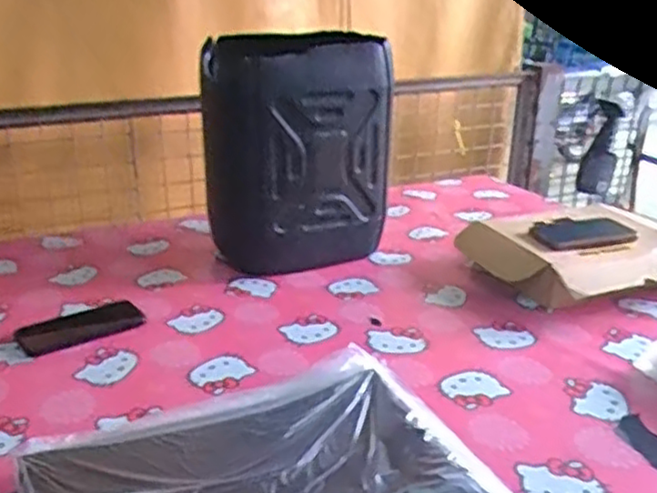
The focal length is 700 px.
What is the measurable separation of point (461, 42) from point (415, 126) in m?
0.426

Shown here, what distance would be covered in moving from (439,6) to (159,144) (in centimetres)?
92.5

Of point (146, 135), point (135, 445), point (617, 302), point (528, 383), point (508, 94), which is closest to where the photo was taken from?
point (135, 445)

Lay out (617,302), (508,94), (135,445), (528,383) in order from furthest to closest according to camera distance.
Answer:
(508,94)
(617,302)
(528,383)
(135,445)

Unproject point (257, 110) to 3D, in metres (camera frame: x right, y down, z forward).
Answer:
(-0.111, -0.212, 1.097)

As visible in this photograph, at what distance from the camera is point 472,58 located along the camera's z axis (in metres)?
2.024

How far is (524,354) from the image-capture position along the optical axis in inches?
37.76

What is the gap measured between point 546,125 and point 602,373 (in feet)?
3.631

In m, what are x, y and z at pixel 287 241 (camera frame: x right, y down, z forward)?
(-0.069, -0.008, 1.179)

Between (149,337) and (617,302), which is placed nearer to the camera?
(149,337)

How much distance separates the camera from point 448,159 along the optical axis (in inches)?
71.56

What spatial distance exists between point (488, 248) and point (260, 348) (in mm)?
413

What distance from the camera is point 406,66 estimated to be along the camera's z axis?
6.413ft

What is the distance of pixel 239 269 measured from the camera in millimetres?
1251

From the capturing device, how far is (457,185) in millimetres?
1702

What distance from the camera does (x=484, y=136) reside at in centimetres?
182.3

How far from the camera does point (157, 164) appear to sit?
4.827 feet

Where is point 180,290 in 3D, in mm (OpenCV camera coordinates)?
(-234, 70, 1116)

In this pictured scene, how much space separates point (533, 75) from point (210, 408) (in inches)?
53.57

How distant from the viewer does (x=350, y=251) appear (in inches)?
48.59

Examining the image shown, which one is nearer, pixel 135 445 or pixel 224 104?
pixel 135 445

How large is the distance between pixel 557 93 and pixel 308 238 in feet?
3.284
